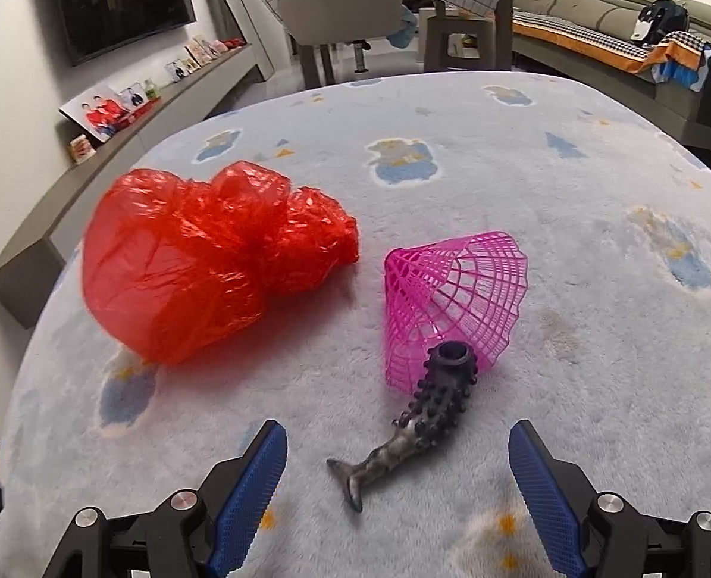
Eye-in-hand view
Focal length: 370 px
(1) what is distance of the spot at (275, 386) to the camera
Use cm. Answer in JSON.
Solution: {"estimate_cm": 15.8}
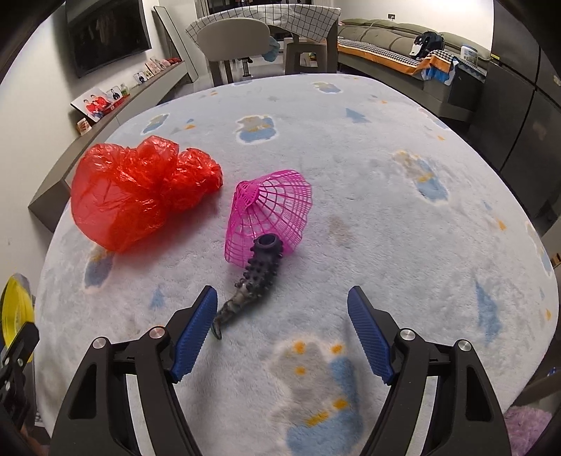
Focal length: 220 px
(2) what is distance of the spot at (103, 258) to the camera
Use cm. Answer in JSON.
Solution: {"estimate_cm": 16.0}
